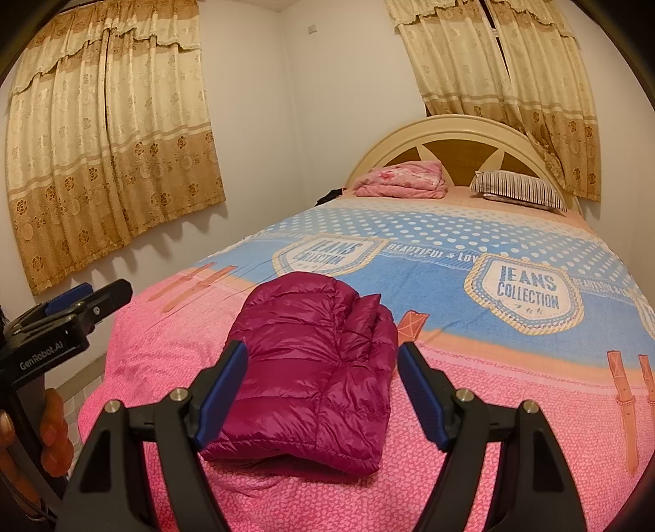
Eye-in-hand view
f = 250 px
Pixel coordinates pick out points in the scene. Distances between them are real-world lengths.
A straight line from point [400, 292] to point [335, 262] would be 22.7 cm long.
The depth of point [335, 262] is 68.7 cm.
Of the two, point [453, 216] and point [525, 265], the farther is point [453, 216].
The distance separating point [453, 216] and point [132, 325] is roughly 120.6 cm.
